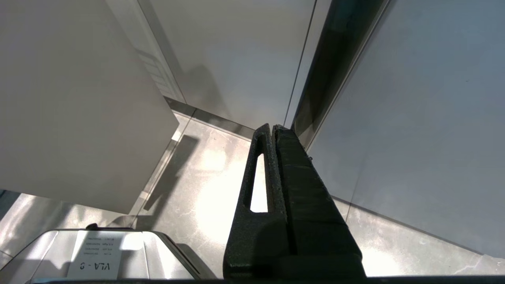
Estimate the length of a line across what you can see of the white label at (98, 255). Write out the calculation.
Actual size ~ 10.2 cm
Opposite edges: (72, 254), (121, 256)
Size in pixels = sqrt((121 - 72)**2 + (256 - 254)**2) = 49 px
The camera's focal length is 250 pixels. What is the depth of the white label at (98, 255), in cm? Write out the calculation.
Distance = focal length * actual size / size in pixels = 250 * 10.2 / 49 = 52.0 cm
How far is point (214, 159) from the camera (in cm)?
87.4
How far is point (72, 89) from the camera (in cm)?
39.3
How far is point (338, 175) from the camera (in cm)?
62.0
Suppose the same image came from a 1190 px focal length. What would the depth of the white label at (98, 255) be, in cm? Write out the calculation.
Distance = focal length * actual size / size in pixels = 1190 * 10.2 / 49 = 247.7 cm
